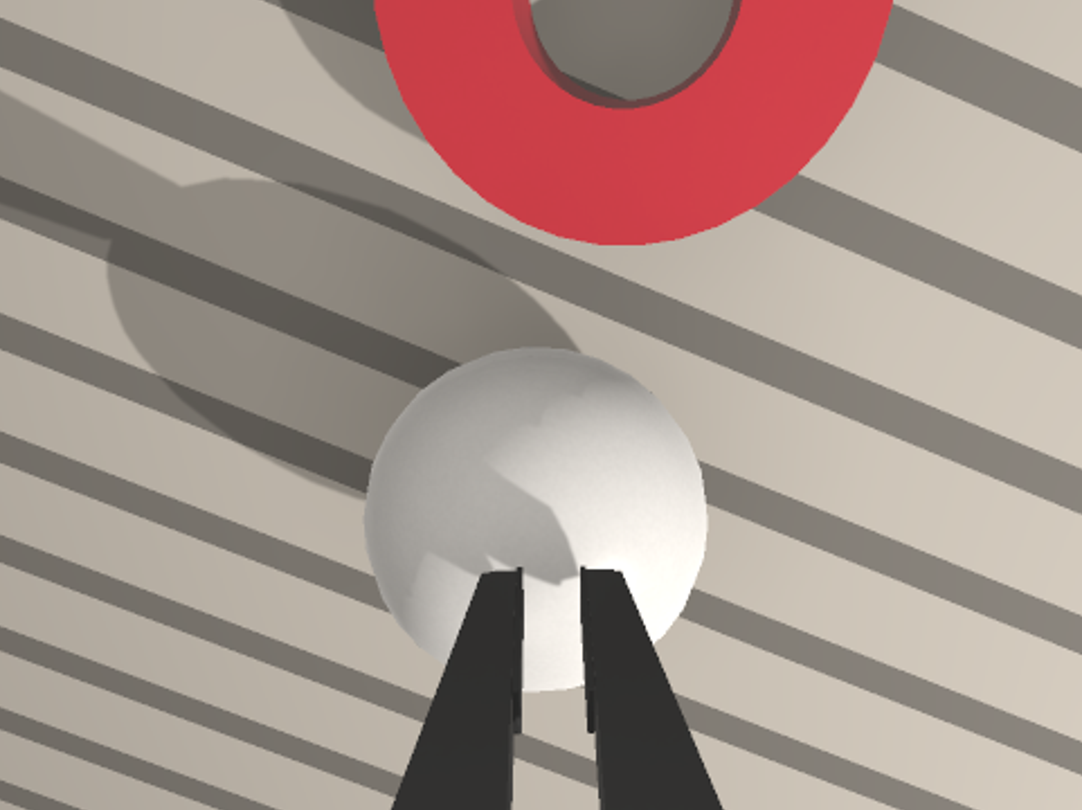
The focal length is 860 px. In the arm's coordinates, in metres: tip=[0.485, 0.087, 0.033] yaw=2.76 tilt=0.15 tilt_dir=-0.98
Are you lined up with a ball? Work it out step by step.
Ball: at (534, 502)
Spot straight below the gripper: (554, 571)
Offset right in the image ≈ -0.004 m
Offset up in the image ≈ 0.009 m
Image right, in the arm's axes = (cos(yaw), sin(yaw)) = (cos(2.76), sin(2.76)) = (-0.928, 0.372)
Image up, in the arm's axes = (-sin(yaw), cos(yaw)) = (-0.372, -0.928)
Move = offset right × image right + offset up × image up = -0.004 × (-0.928, 0.372) + 0.009 × (-0.372, -0.928) = (0.000, -0.010) m
Target = tip + move = (0.485, 0.087) + (0.000, -0.010) = (0.485, 0.077) m
Length of the move = √(0.000² + (-0.010)²) = 0.010 m
Lined up (within 0.02 m)? 0.010 < 0.02, so yes
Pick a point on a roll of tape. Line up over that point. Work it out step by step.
Roll of tape: at (639, 154)
Spot straight below the gripper: (554, 571)
Offset right in the image ≈ 0.009 m
Offset up in the image ≈ 0.050 m
Image right, in the arm's axes = (cos(yaw), sin(yaw)) = (cos(2.76), sin(2.76)) = (-0.928, 0.372)
Image up, in the arm's axes = (-sin(yaw), cos(yaw)) = (-0.372, -0.928)
Move = offset right × image right + offset up × image up = 0.009 × (-0.928, 0.372) + 0.050 × (-0.372, -0.928) = (-0.027, -0.043) m
Target = tip + move = (0.485, 0.087) + (-0.027, -0.043) = (0.458, 0.044) m
Length of the move = √((-0.027)² + (-0.043)²) = 0.051 m
Lined up already (within 0.02 m)? 0.051 ≥ 0.02, so no
